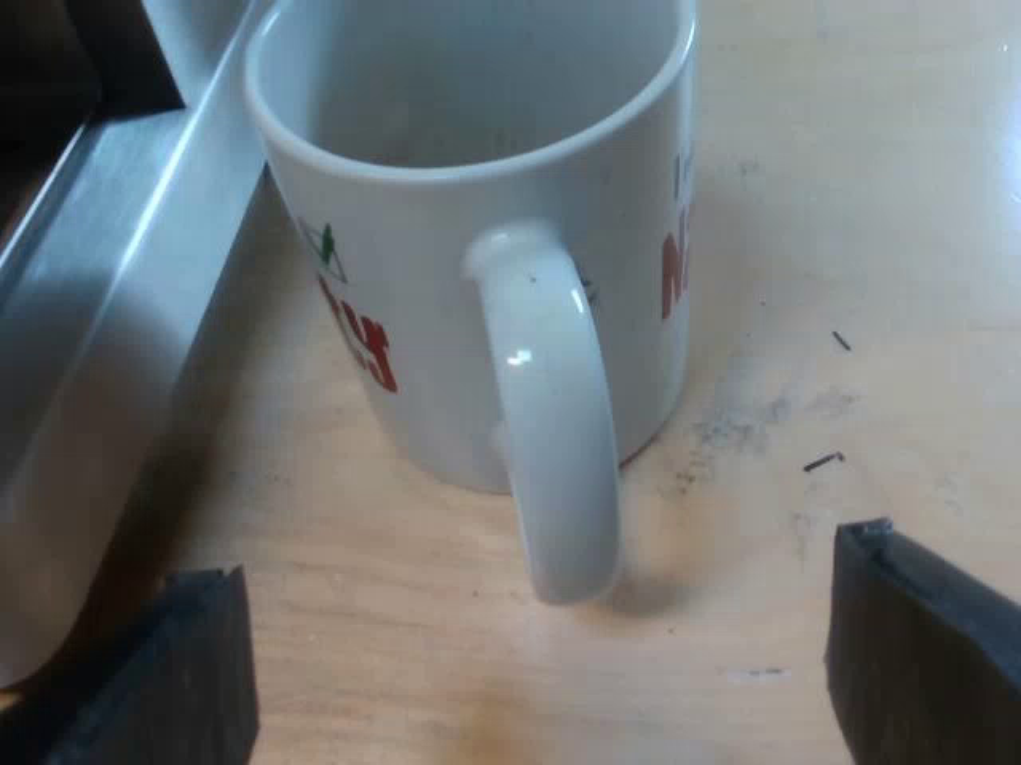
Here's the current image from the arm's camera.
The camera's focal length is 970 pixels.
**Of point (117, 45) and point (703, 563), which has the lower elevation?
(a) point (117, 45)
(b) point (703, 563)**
b

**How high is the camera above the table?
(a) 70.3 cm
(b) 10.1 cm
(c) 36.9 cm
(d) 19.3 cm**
d

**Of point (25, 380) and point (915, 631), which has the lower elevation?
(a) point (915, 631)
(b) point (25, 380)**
b

